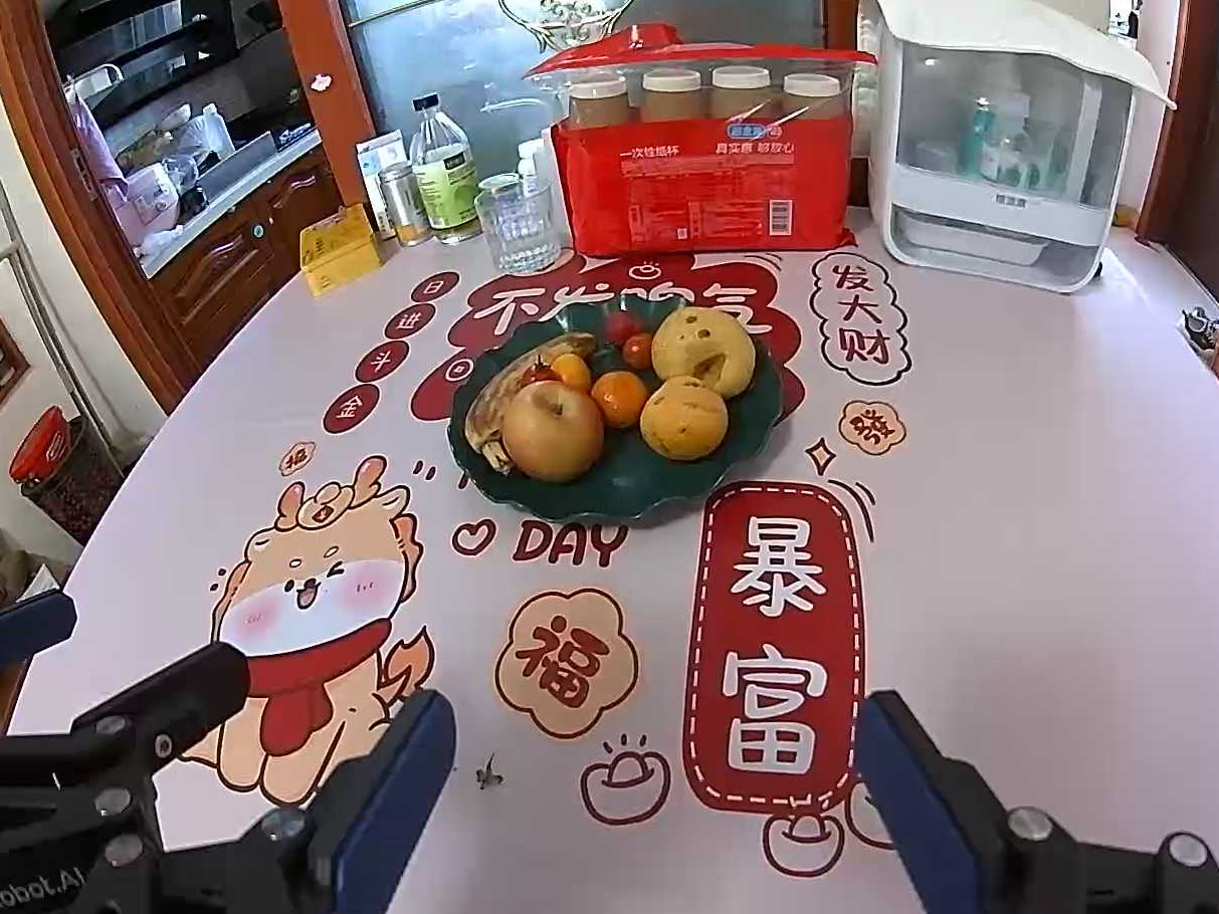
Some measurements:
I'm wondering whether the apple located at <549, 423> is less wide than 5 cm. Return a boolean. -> False
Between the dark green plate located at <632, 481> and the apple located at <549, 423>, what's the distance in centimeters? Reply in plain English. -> My estimate is 6.8 cm.
